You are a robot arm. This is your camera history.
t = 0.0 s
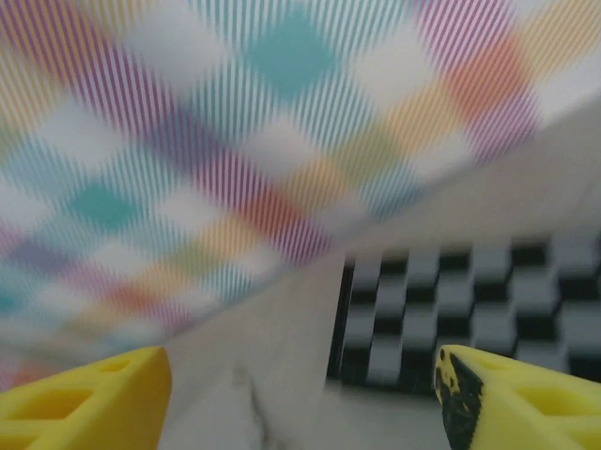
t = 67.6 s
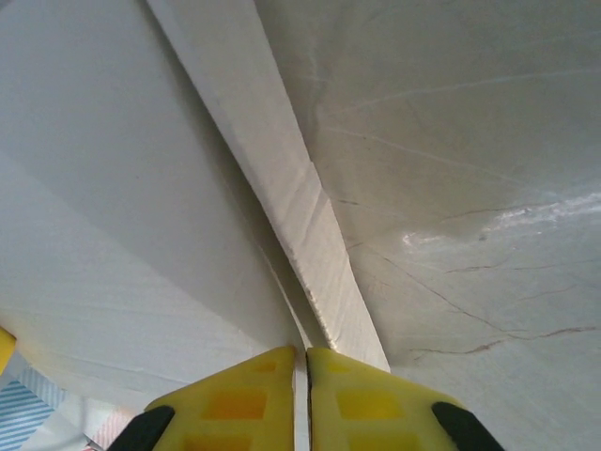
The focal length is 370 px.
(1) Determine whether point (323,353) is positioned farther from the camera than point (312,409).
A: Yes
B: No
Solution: A
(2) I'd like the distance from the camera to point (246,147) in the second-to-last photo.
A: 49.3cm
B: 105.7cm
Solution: A
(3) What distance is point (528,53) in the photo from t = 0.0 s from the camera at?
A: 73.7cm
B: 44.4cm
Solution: B
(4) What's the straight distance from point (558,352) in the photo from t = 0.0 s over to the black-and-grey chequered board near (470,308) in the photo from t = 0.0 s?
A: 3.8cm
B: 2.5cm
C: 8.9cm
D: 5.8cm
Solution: C
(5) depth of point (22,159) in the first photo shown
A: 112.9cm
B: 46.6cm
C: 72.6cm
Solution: B
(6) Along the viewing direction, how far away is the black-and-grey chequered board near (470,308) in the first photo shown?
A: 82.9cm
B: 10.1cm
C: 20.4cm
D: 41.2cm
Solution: D
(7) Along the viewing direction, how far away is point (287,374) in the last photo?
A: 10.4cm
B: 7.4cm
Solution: B
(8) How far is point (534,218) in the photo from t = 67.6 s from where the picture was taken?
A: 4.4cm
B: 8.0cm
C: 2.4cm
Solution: B
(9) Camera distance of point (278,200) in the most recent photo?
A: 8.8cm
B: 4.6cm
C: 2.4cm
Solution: A
